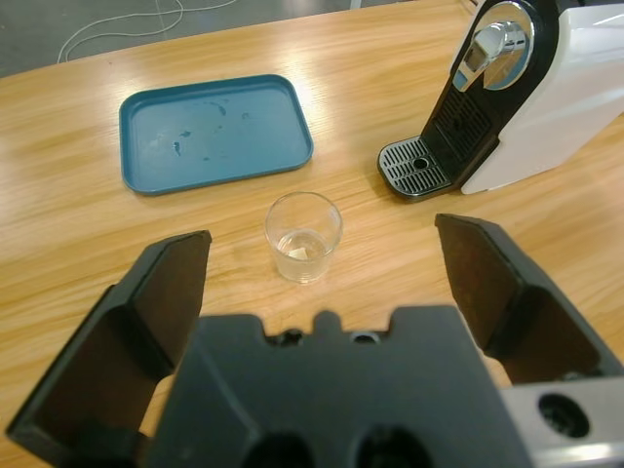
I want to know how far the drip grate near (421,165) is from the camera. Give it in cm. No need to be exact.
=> 38 cm
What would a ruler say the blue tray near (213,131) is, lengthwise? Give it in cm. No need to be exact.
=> 24 cm
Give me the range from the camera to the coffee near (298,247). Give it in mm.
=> 343 mm
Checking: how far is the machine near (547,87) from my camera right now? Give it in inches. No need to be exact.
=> 9 in
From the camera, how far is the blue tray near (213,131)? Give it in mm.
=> 395 mm
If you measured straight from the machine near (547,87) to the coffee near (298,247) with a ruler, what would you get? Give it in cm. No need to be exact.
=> 27 cm
